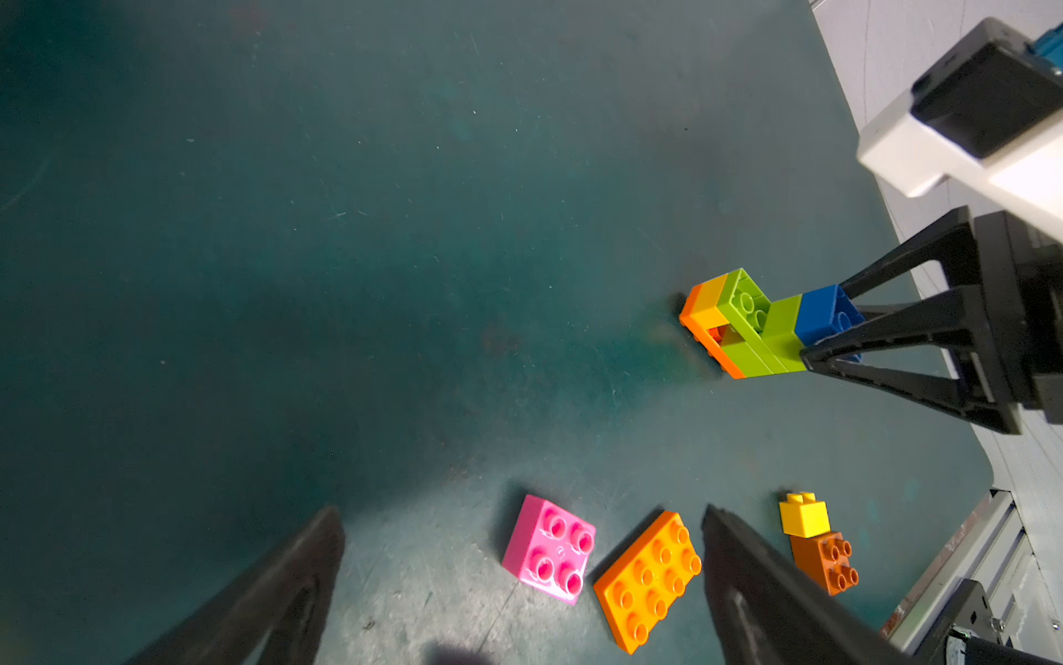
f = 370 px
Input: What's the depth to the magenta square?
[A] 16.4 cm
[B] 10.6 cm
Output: [A] 16.4 cm
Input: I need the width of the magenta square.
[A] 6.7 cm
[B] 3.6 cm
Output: [B] 3.6 cm
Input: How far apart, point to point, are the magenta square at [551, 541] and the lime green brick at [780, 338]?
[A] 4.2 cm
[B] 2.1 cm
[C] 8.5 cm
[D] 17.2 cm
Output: [D] 17.2 cm
